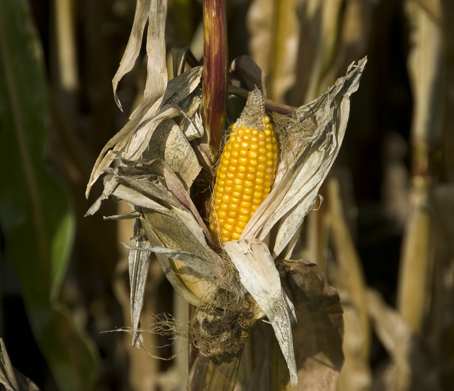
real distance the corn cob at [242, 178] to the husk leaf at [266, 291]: 80 mm
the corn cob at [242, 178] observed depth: 518 mm
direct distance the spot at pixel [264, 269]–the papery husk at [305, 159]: 90 mm
